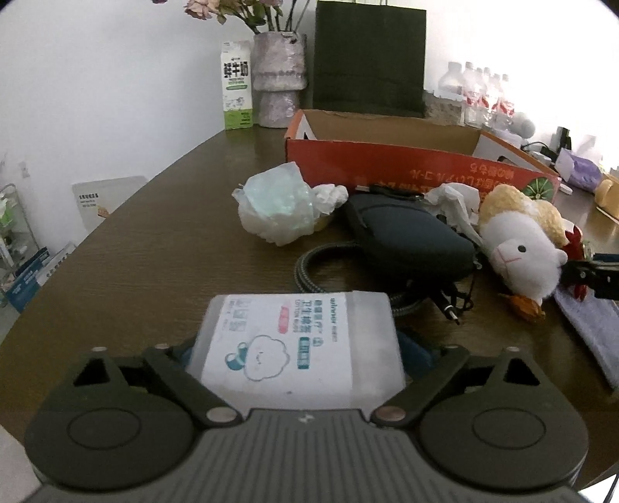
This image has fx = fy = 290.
extra camera distance the black pouch at pixel (406, 240) compared to the white cotton-swab box at pixel (294, 341) (m): 0.05
the crumpled plastic bag at pixel (277, 209) camera distance (m): 0.20
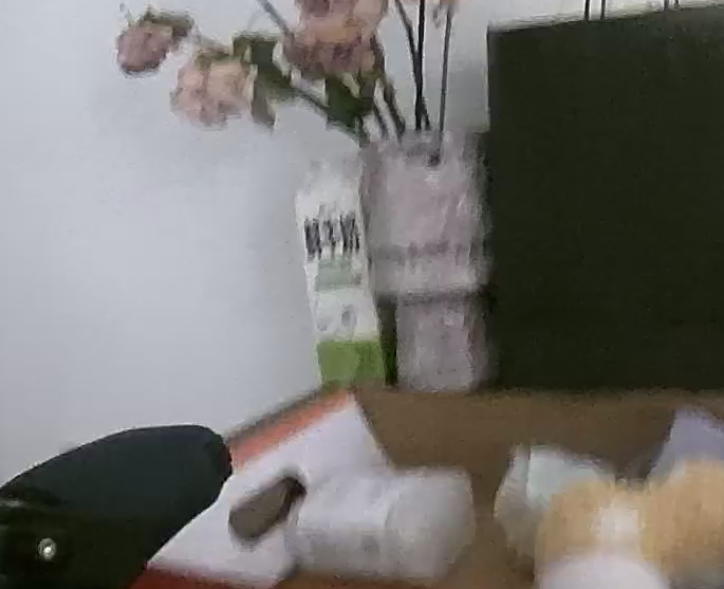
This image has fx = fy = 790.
extra camera distance the point at (261, 305) compared to the white packet at pixel (386, 526) (m): 0.63
the point at (254, 532) camera distance (m): 0.41
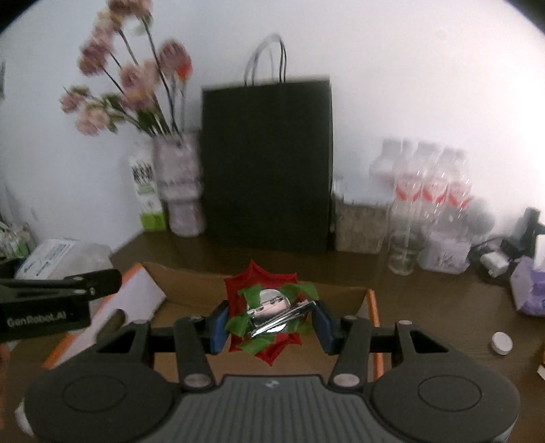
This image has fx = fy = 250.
extra camera distance the point at (336, 154) compared to the open cardboard box at pixel (191, 283) (m): 0.16
the red flower brooch at pixel (266, 317) camera distance (m): 0.12
